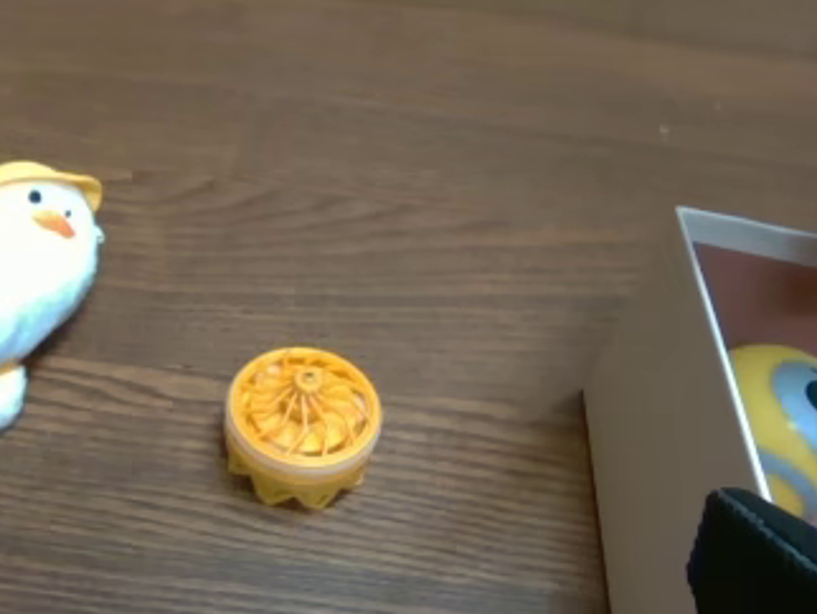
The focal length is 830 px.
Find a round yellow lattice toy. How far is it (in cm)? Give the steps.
Position in the image: (303, 399)
Edges: (304, 348), (304, 506)
Size in pixels = 506 - 348 = 158 px
Actual size ≈ 5.4 cm
Distance from the camera = focal length * actual size / size in pixels = 830 * 5.4 / 158 = 28.4 cm
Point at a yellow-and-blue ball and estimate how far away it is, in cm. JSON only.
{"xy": [810, 422], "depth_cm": 25.1}
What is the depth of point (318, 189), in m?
0.407
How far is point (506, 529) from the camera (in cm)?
27.2
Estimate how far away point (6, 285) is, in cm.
26.8
